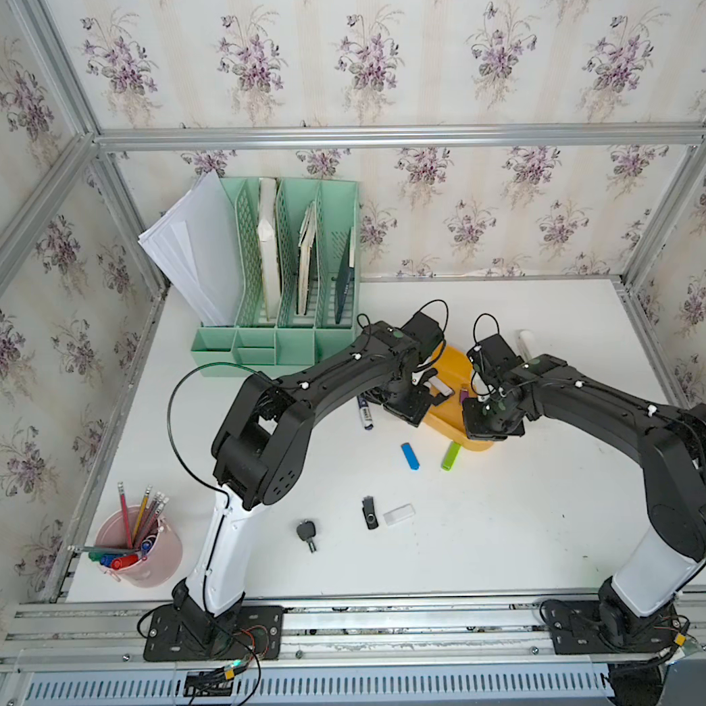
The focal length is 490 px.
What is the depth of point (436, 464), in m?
0.926
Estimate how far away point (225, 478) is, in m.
0.573
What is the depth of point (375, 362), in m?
0.648
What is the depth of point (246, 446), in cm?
56.3
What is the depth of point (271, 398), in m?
0.574
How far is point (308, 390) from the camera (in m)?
0.568
